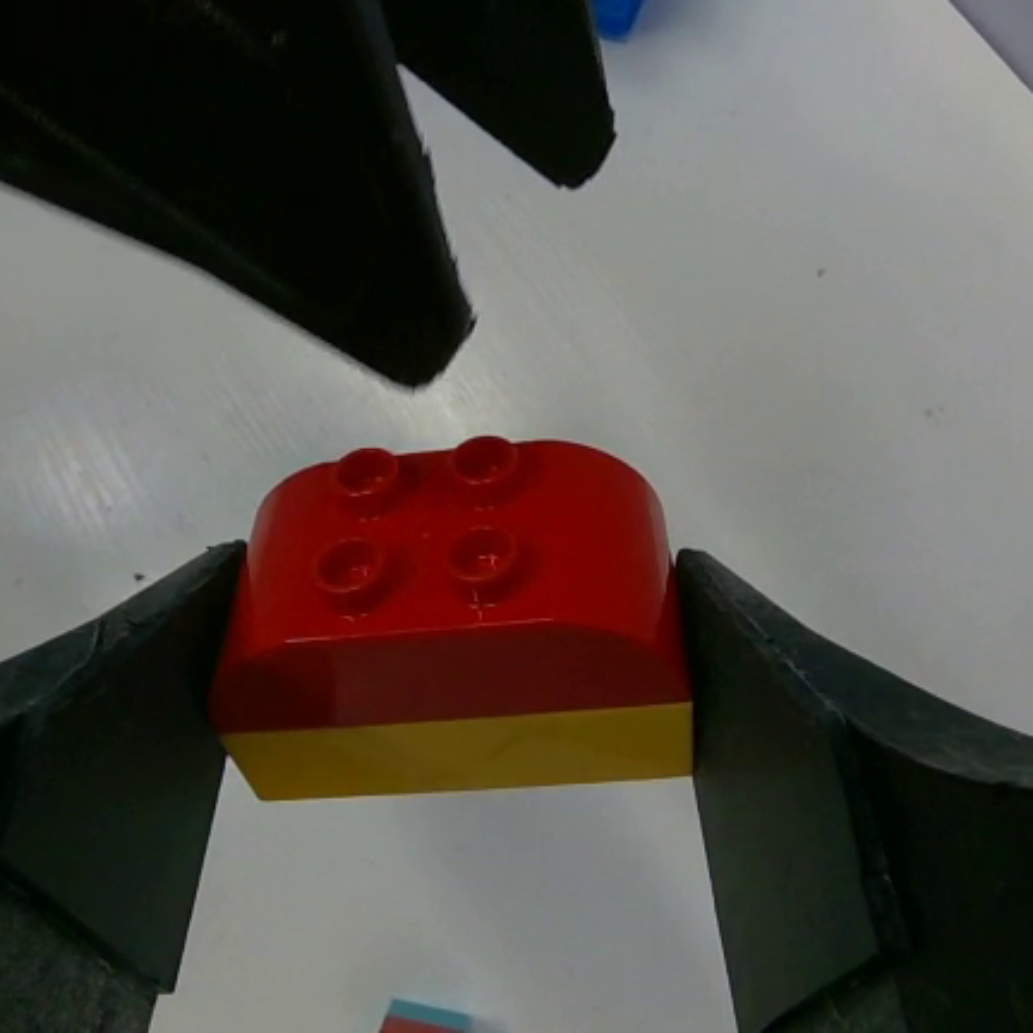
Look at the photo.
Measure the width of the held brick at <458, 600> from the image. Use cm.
5.6 centimetres wide.
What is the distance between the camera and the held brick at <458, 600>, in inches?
It's about 4.3 inches away.
